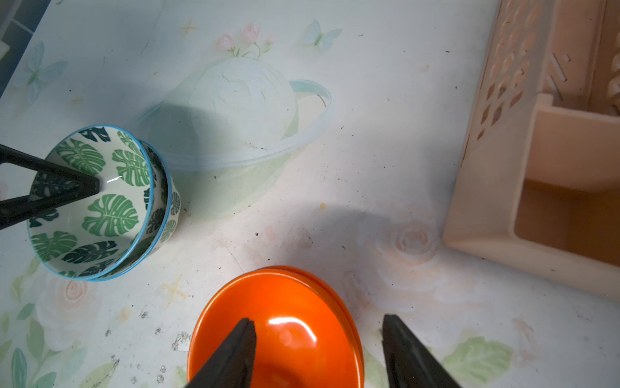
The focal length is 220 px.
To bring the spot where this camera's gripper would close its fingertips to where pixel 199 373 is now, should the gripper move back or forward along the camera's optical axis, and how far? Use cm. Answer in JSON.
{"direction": "back", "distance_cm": 2.6}

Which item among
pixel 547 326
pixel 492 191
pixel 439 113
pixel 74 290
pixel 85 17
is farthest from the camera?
pixel 85 17

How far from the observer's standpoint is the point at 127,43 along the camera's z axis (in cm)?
32.9

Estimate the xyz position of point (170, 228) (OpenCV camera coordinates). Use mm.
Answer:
(-133, 27, 206)

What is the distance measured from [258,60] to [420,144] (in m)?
0.215

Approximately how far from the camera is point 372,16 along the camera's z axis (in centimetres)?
25.5

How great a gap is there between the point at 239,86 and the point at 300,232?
187 millimetres

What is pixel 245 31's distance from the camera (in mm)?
287

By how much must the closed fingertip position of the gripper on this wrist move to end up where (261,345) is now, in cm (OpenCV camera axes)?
(-3.9, 5.8, 7.8)

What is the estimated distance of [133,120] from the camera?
0.962 ft

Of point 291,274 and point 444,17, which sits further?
point 444,17

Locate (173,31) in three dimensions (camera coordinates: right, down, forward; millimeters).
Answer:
(-198, -225, 314)

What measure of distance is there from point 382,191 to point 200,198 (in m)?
0.200

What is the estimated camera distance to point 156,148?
27.5 centimetres

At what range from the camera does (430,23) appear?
0.780 ft

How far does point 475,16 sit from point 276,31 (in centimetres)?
22.3

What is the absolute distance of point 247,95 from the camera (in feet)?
0.866

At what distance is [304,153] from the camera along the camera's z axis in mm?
234

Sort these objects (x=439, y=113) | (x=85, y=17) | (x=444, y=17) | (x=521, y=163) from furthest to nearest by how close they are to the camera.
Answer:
(x=85, y=17) → (x=444, y=17) → (x=439, y=113) → (x=521, y=163)

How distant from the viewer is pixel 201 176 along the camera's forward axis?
253mm

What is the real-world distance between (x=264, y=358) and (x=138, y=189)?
20.2 cm

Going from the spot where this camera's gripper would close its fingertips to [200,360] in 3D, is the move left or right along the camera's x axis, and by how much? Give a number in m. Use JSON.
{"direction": "left", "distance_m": 0.073}

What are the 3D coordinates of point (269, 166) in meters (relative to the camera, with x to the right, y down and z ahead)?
(-0.045, -0.033, 0.239)

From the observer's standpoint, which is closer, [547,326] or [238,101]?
[547,326]

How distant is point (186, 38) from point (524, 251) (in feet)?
1.368

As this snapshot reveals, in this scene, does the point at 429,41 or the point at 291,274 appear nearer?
the point at 291,274

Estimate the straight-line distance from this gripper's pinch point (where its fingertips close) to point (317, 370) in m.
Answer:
0.095
